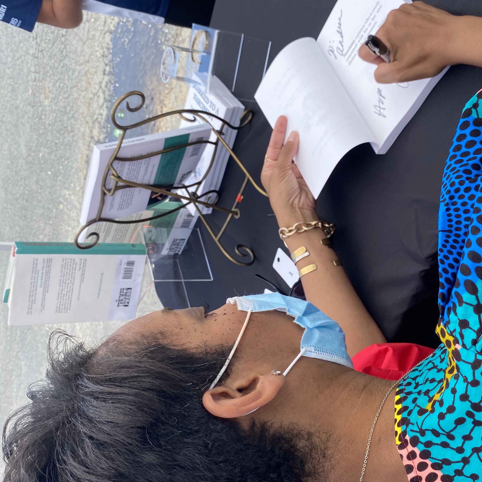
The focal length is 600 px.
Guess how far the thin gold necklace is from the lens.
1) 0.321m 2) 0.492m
2) 0.492m
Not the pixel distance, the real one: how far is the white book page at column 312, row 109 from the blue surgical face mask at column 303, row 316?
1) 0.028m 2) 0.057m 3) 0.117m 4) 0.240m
4) 0.240m
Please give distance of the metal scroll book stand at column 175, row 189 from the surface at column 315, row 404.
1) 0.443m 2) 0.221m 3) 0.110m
1) 0.443m
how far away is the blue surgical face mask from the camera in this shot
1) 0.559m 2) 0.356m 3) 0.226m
1) 0.559m
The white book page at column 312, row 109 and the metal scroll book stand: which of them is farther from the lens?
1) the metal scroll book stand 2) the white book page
1) the metal scroll book stand
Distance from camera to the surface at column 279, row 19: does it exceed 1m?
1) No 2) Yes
1) No
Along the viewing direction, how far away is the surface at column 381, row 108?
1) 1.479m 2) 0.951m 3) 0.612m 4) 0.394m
3) 0.612m
